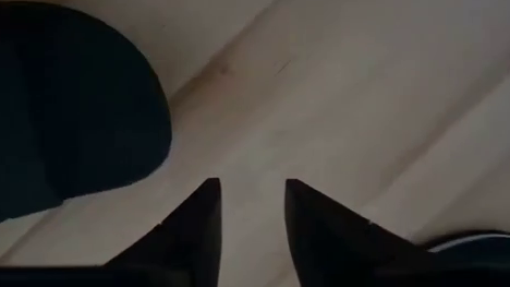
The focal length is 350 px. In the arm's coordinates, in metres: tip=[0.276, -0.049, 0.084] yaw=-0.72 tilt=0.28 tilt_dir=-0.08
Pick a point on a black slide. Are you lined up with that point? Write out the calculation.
Black slide: at (21, 117)
Spot straight below the gripper: (203, 141)
Gap right in the image: about -0.086 m
Gap up in the image: about 0.021 m
Image right, in the arm's axes = (cos(yaw), sin(yaw)) = (cos(-0.72), sin(-0.72)) = (0.752, -0.659)
Image up, in the arm's axes = (-sin(yaw), cos(yaw)) = (0.659, 0.752)
Move = gap right * image right + gap up * image up = -0.086 * (0.752, -0.659) + 0.021 * (0.659, 0.752) = (-0.051, 0.072) m
New position = tip + move = (0.276, -0.049) + (-0.051, 0.072) = (0.225, 0.023) m
Length of the move = sqrt((-0.051)^2 + 0.072^2) = 0.088 m
Lined up (within 0.02 m)? 0.088 >= 0.02, so no
